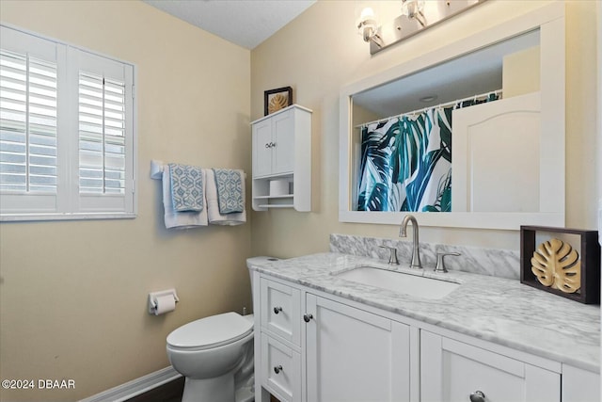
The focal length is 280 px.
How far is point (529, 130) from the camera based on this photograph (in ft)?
3.36

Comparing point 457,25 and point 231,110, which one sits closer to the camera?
point 457,25

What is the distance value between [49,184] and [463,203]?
2013 millimetres

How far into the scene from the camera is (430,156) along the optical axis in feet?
4.22

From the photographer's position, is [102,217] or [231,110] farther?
[231,110]

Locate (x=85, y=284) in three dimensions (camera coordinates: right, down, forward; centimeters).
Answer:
(-120, 47, 156)

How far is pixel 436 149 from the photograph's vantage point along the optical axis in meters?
1.26

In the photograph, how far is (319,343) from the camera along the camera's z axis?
3.37ft

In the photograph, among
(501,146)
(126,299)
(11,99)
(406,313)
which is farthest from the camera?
(126,299)

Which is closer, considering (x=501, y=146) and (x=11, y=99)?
(x=501, y=146)

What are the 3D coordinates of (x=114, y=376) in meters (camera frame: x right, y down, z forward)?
(-1.10, 1.03, 1.65)

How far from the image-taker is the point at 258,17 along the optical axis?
76.4 inches

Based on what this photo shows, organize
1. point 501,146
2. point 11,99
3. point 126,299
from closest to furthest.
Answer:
point 501,146, point 11,99, point 126,299

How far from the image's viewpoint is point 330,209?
1723mm

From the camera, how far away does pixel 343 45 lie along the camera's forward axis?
1656mm

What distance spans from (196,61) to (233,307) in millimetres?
1853

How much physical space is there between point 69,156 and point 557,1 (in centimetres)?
225

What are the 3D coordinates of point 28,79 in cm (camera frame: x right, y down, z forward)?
(-137, -61, 142)

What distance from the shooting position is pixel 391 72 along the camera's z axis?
1.41 m

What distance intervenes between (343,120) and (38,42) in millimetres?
1650

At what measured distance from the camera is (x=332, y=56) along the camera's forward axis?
5.64 feet

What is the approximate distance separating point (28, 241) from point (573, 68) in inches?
95.0

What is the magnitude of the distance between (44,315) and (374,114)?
6.63ft
